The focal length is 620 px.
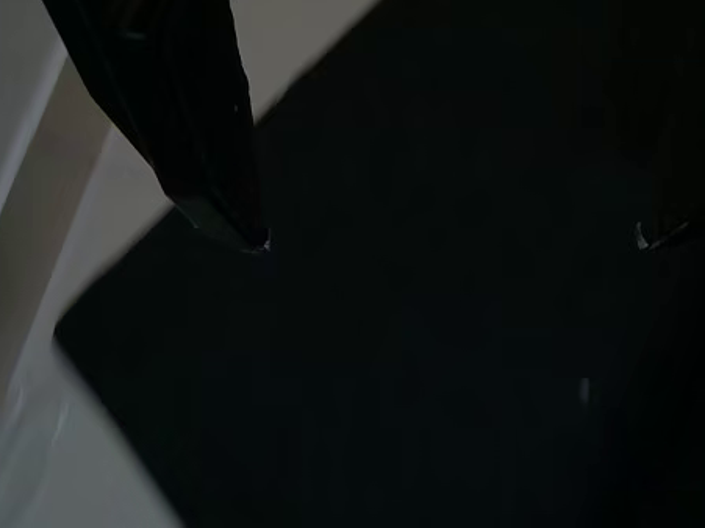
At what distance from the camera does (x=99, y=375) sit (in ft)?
2.07

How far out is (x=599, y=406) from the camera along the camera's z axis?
0.47 m

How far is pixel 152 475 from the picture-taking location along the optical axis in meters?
0.57

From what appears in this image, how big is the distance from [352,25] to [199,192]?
2.075 feet

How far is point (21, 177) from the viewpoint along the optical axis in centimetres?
71.7

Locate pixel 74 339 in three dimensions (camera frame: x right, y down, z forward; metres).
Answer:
(-0.288, 0.080, 0.655)

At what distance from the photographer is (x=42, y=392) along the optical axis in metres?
0.66

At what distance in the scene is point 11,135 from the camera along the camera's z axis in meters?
0.72

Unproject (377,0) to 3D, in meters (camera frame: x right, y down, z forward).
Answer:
(0.028, -0.278, 0.672)

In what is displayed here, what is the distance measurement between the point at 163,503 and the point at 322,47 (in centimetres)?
48.6

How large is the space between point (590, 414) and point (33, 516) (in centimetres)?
55.0

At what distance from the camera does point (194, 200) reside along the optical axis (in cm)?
9.0

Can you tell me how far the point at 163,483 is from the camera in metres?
0.57

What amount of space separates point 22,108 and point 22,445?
36.9cm

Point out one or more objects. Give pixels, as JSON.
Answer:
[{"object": "black floor mat", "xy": [496, 444]}]
